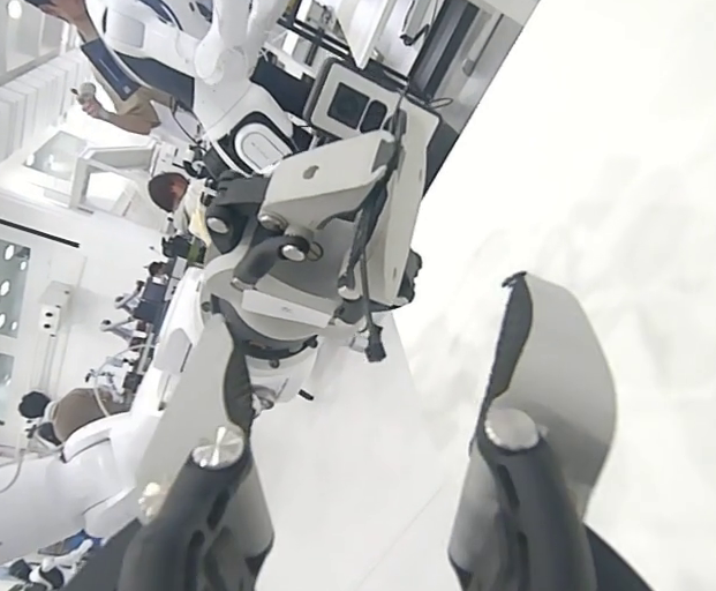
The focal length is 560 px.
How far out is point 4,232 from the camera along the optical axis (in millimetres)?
4871

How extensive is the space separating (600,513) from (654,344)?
83 millimetres

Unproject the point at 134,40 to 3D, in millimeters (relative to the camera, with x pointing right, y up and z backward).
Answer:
(-586, 674, -1441)

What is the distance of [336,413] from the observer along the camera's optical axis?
8.550 ft

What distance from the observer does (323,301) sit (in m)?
0.23

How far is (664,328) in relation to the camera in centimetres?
23.6

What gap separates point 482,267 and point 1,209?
5618mm

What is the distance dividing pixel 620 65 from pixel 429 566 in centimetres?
155.6

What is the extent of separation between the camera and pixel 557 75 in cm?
38.3

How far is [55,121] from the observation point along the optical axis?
17.763 ft

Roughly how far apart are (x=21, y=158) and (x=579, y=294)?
5947 millimetres

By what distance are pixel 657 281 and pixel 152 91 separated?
1734 millimetres

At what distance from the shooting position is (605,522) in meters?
0.23

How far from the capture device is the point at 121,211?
509.1cm

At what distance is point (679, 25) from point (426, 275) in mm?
256

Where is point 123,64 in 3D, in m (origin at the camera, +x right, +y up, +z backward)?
(-0.674, 0.672, -1.578)

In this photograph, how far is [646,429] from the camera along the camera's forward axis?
22.6 cm

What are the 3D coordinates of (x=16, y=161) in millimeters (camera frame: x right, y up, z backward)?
(-3196, 1255, -5052)

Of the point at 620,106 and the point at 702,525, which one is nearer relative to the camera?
the point at 702,525
